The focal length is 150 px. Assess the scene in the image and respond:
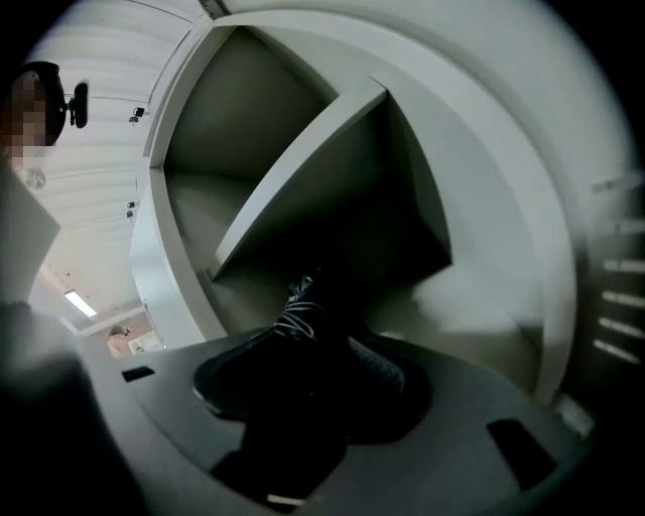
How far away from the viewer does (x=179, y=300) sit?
14.4 centimetres

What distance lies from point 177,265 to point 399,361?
23.9 cm

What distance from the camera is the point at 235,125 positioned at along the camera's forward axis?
0.677ft

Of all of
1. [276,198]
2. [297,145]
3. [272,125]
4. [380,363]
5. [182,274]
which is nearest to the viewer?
[380,363]

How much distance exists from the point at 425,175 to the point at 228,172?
385 mm

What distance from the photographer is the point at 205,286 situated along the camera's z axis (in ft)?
0.580

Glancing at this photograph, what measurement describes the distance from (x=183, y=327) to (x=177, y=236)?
5.00 inches

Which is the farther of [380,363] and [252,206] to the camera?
[252,206]

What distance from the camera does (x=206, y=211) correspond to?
227mm

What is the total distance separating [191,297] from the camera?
150 millimetres

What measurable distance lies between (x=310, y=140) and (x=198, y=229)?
0.712 ft

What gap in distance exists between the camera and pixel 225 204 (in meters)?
0.272

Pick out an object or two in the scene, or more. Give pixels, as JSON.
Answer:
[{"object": "locker", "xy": [333, 172]}]

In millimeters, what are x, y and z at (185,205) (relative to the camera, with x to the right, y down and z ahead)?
(-219, -86, 196)

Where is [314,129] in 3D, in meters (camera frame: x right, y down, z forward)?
(-0.003, -0.088, 0.087)

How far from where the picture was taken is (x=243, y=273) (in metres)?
0.234

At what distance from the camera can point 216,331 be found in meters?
0.153

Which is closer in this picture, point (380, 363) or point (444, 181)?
point (380, 363)
